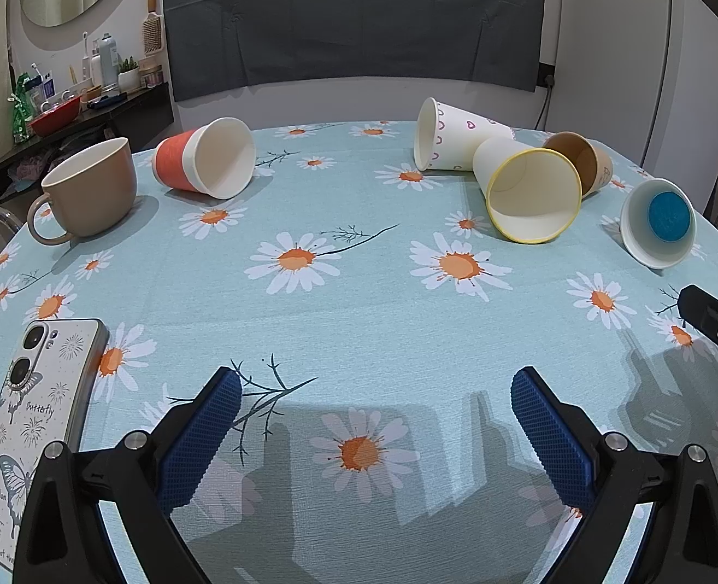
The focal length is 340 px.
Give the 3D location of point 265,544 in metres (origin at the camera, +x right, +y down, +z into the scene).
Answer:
(-0.035, 0.093, 0.095)

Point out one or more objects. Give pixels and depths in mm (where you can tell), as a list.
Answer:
- daisy tablecloth (364,313): 181 mm
- butterfly case (34,422)
- yellow-rimmed cup (530,193): 231 mm
- tan mug (89,187)
- brown cup (583,163): 267 mm
- orange band (175,162)

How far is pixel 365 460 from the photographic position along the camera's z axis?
12.2 centimetres

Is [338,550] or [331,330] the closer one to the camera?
[338,550]

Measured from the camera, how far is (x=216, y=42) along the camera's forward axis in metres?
0.694

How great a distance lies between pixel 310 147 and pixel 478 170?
0.678ft

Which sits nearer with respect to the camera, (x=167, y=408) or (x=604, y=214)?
(x=167, y=408)

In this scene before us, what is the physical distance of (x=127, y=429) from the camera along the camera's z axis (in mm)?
123

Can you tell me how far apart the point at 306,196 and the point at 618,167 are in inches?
19.49

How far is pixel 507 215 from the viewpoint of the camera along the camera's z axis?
243 mm

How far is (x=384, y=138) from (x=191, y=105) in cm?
77.8

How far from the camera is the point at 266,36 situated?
2.321ft

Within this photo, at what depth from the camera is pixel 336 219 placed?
25.0 cm

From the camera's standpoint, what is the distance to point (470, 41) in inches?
30.14

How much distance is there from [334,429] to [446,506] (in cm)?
5.6

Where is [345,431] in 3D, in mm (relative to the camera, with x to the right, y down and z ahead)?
(-6, 58, 131)

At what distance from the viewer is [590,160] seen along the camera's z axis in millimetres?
251

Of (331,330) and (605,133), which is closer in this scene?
(331,330)
